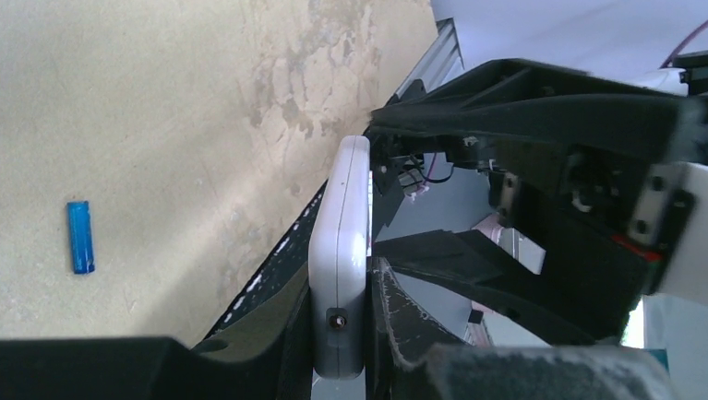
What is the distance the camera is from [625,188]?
0.494 feet

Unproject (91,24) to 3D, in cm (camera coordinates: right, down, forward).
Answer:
(-15.9, -10.7, 24.3)

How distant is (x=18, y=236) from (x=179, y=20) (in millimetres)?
174

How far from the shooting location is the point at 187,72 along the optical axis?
296mm

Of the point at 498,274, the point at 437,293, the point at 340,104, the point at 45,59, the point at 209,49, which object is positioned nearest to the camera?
the point at 498,274

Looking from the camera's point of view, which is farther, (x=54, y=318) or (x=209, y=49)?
(x=209, y=49)

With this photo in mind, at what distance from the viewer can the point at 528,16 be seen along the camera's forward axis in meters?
0.643

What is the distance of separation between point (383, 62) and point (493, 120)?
39.9 centimetres

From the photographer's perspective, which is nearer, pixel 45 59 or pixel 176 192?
pixel 45 59

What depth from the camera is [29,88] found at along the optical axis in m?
0.220

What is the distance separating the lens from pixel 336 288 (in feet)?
0.363

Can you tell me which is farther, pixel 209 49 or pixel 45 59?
pixel 209 49

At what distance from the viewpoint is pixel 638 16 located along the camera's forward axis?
571 mm

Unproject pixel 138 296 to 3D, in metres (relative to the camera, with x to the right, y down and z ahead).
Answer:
(-0.145, 0.065, 0.271)

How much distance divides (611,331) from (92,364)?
0.194m

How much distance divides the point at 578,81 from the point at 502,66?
0.140 ft

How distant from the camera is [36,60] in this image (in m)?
0.222

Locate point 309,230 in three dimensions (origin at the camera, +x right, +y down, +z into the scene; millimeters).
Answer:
(-45, 32, 411)

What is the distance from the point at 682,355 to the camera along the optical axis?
2.217 meters

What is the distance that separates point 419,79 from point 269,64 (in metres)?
0.301

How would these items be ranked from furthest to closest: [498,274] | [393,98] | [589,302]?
[393,98] → [498,274] → [589,302]

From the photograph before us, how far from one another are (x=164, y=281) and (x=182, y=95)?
0.444ft

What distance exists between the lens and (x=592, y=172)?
159 millimetres
